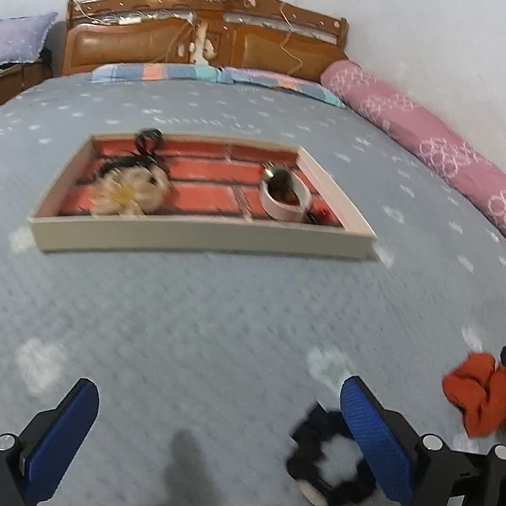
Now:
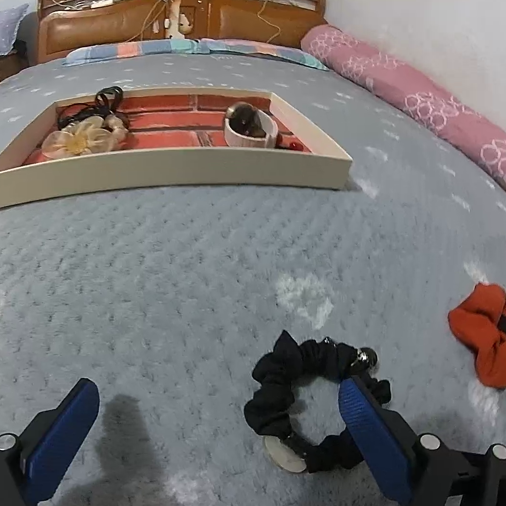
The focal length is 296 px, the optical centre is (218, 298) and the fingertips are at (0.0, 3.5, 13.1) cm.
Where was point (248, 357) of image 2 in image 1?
[286, 419]
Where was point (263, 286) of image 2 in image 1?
[297, 358]
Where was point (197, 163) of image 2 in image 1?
[241, 236]
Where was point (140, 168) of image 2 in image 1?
[188, 235]
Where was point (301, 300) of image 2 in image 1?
[327, 371]
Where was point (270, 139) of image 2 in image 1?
[304, 209]
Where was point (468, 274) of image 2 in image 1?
[464, 340]
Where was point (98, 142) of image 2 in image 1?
[144, 196]
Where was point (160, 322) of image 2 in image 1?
[217, 388]
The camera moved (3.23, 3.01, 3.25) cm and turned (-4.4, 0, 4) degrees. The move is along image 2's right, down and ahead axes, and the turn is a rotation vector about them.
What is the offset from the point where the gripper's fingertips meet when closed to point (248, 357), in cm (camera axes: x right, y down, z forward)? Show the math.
In image 1: (286, 419)
Lens distortion: too large to triangulate
Depth ≈ 14.1 cm
Right of the camera = (x − centre x) × depth / focal length = (248 − 218) × 14.1 / 296 = 1.4 cm
Down from the camera = (y − centre y) × depth / focal length = (357 − 298) × 14.1 / 296 = 2.8 cm
From the fingertips = (right, down, depth) − fingertips = (1.4, 2.8, 14.1) − (0.0, 3.5, 13.1) = (1.4, -0.7, 1.0) cm
If I closed now, would that point be between the fingertips? maybe
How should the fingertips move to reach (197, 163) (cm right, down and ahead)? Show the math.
In image 1: (241, 236)
Lens distortion: too large to triangulate
Depth ≈ 21.3 cm
Right of the camera ≈ -1.6 cm
Down from the camera ≈ -10.5 cm
From the fingertips = (right, down, depth) − fingertips = (-1.6, -10.5, 21.3) − (0.0, 3.5, 13.1) = (-1.6, -14.0, 8.2) cm
If I closed now, would that point be between the fingertips? no
